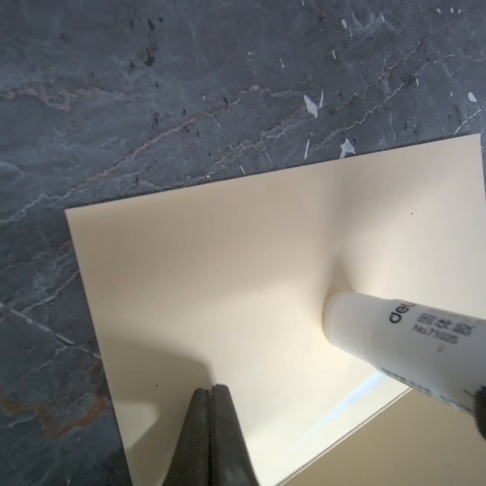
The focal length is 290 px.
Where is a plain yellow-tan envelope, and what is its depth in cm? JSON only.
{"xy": [212, 266], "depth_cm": 9.8}
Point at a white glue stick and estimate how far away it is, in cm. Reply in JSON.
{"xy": [448, 354], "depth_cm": 7.8}
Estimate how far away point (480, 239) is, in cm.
17.0
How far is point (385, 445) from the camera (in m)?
0.127
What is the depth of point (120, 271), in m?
0.087
